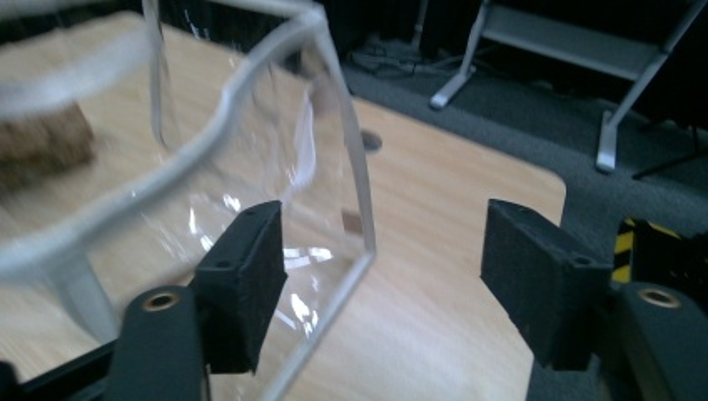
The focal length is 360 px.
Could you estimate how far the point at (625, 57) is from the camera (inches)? Approximately 62.6 inches.
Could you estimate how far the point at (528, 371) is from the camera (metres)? The camera is 0.294 metres from the point at (528, 371).
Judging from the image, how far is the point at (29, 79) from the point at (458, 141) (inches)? Best guess: 23.5 inches.
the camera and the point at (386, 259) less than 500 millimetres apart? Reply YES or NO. YES.
